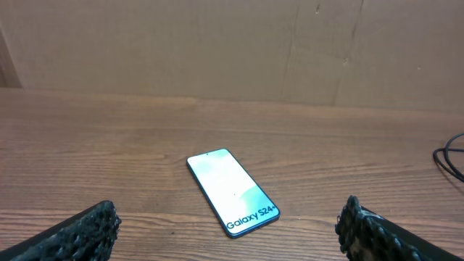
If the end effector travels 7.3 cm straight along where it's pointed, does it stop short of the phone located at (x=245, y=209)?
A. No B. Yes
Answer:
B
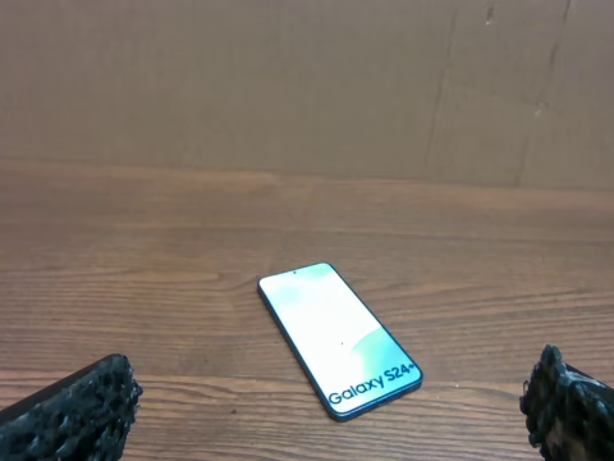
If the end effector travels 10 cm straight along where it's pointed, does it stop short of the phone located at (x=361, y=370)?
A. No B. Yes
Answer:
B
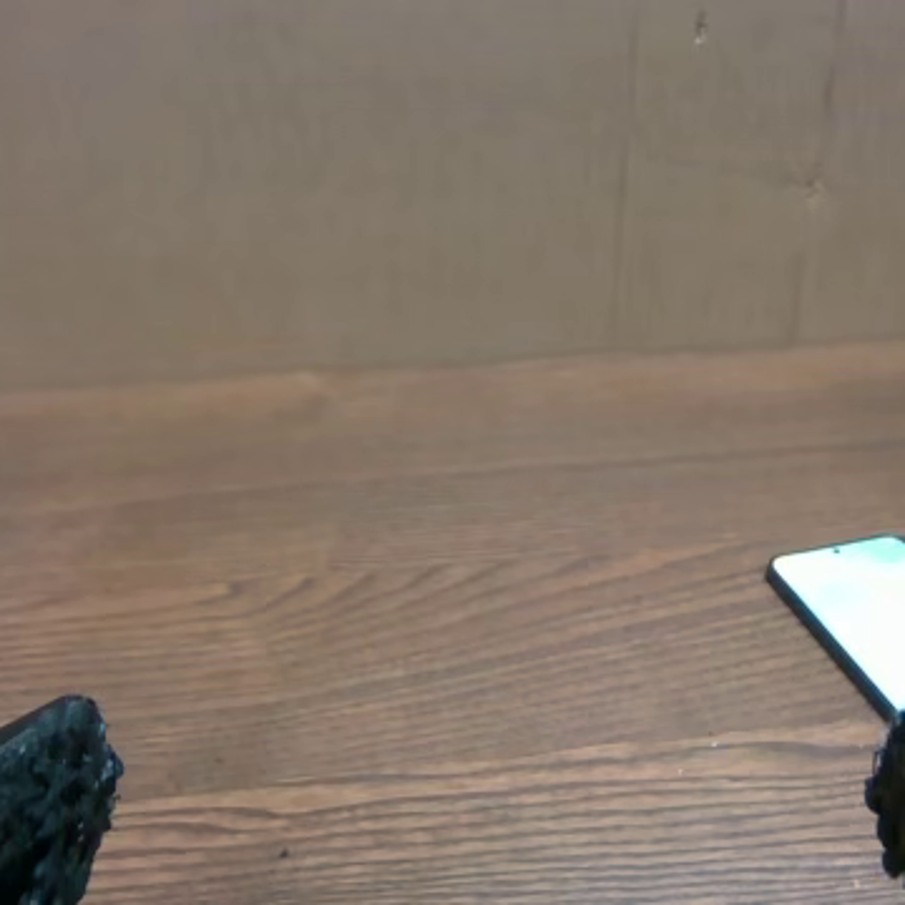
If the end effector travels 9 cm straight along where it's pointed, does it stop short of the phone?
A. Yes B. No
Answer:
A
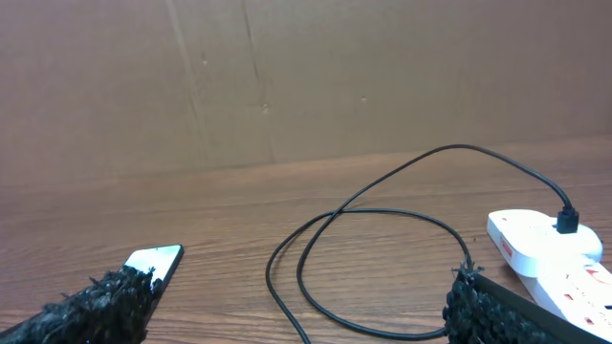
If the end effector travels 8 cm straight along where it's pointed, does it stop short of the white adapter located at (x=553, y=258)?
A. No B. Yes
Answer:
B
